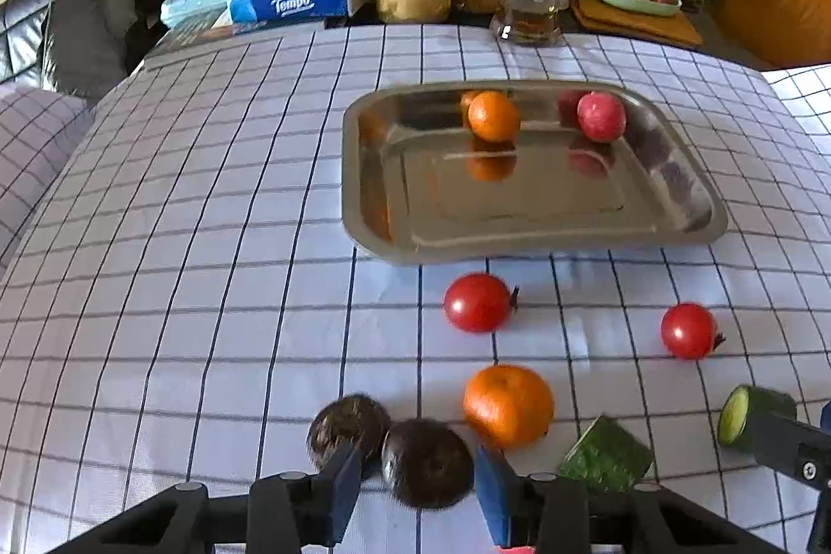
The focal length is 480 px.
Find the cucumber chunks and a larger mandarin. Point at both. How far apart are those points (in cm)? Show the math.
Cucumber chunks: at (606, 456), depth ≈ 19.7 cm
Larger mandarin: at (508, 405), depth ≈ 21.0 cm
Offset in the image plane ≈ 4.8 cm
Depth offset = 21.0 - 19.7 = 1.3 cm
Distance = sqrt(offset in the image plane^2 + depth offset^2) = sqrt(4.8^2 + 1.3^2) = 5.0 cm
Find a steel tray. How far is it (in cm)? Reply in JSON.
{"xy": [691, 182], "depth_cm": 29.3}
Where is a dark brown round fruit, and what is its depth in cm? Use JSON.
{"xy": [427, 462], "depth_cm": 20.4}
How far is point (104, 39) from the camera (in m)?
0.552
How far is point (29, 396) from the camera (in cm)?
25.4
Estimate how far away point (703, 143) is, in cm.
35.8
